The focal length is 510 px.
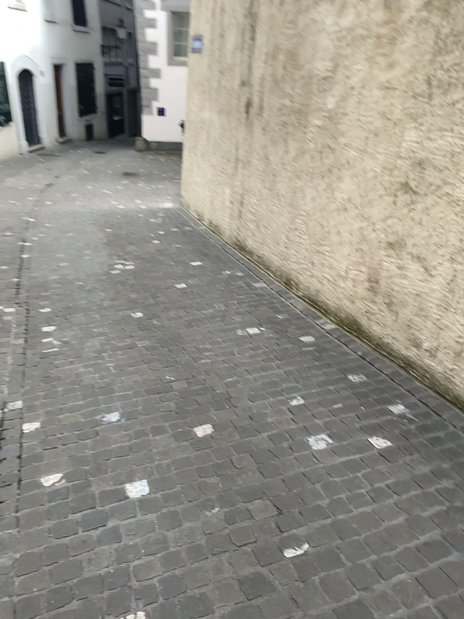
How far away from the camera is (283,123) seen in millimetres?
4477

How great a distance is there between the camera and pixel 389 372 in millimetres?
3084

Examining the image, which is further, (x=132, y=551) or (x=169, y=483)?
(x=169, y=483)

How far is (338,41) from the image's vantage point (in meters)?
3.47

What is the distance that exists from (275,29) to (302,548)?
167 inches

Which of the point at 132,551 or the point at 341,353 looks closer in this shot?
the point at 132,551

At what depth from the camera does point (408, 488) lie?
6.91ft

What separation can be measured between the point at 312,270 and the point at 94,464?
2392mm

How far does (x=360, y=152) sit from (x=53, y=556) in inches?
110

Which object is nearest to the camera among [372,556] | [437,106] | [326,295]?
[372,556]

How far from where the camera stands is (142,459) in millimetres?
2375

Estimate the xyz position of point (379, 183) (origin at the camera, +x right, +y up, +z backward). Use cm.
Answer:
(91, 73, -313)

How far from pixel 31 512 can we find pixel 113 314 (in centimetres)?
230

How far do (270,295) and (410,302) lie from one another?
6.05ft

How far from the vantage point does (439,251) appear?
103 inches

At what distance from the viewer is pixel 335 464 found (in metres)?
2.28

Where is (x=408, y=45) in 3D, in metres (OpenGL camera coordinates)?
(0.96, 1.39, -2.77)

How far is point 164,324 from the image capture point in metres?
4.00

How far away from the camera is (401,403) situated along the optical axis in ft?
8.99

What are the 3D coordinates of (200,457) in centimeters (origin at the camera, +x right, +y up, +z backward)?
(-14, -71, -238)

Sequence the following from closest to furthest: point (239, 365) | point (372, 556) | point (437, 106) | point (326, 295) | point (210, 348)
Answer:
point (372, 556)
point (437, 106)
point (239, 365)
point (210, 348)
point (326, 295)

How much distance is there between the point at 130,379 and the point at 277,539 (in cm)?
154

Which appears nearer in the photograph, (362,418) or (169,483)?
(169,483)
